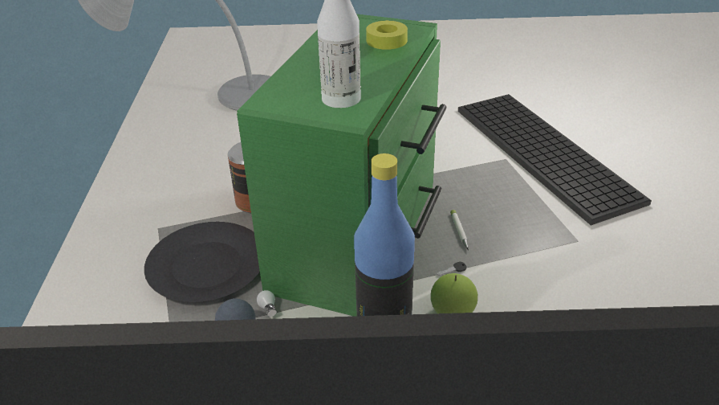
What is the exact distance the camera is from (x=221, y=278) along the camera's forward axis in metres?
1.07

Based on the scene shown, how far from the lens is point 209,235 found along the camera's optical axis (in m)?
1.15

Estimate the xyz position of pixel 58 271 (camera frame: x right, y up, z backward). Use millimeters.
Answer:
(-481, -110, -1101)

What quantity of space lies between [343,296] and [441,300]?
14.1 centimetres

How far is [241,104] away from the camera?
1.49 meters

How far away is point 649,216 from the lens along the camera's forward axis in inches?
46.45

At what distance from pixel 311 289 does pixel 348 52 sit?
14.19 inches

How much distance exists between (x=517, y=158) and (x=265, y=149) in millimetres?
607

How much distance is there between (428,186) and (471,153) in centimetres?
20.2

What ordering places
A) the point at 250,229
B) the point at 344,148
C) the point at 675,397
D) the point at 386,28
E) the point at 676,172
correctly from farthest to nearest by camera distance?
the point at 676,172, the point at 250,229, the point at 386,28, the point at 344,148, the point at 675,397

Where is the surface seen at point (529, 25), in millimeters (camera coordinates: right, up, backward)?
(455, 475, -1843)

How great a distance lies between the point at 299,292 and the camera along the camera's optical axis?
3.341 ft

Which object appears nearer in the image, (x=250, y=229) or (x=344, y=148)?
(x=344, y=148)

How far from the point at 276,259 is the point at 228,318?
110 mm

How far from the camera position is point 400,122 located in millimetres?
925

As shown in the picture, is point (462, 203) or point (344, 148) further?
point (462, 203)

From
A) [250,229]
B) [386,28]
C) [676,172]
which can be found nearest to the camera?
[386,28]

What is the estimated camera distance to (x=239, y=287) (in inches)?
40.97

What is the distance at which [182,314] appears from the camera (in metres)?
1.02

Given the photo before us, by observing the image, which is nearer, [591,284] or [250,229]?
[591,284]

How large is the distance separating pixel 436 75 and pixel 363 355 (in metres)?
0.69

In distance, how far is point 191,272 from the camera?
3.561 feet

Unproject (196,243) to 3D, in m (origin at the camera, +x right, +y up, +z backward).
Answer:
(-0.271, -0.069, -1.139)
